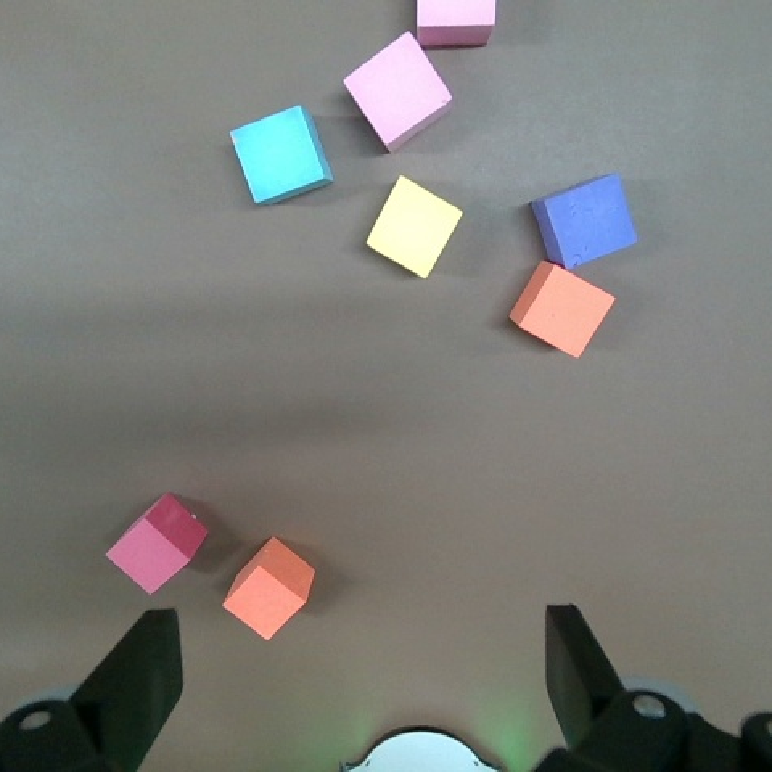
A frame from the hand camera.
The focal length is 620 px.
[request] Which side of the pink block @ (399,92), left or right from the camera's view, is nearer to the light blue block @ (279,148) for a hand to reach in?
[reply] Left
[request] Which way does the light blue block @ (279,148) slide in the picture if it's pulled toward the pink block @ (399,92), right or left?
[reply] Right
